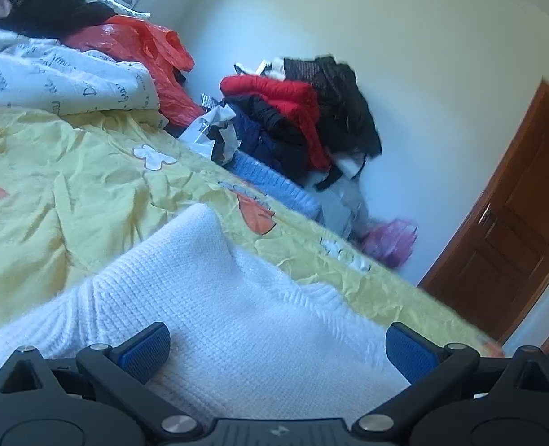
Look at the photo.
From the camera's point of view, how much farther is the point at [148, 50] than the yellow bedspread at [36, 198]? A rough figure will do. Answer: 517 millimeters
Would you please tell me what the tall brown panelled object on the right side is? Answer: A wooden door
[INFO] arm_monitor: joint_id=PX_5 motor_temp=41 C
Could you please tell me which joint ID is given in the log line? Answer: PX_5
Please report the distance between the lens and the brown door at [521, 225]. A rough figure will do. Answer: 1904 millimeters
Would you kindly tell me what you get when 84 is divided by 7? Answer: 84 divided by 7 is 12.
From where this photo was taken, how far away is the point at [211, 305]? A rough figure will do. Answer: 203 millimeters
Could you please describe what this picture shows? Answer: A black gripper with blue pads is over a crumpled white cloth on a yellow patterned sheet, with piles of clothes and fabric and a brown door behind.
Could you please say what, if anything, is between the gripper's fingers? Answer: A crumpled white cloth is between the open fingers, though it isn't clear whether they are touching it.
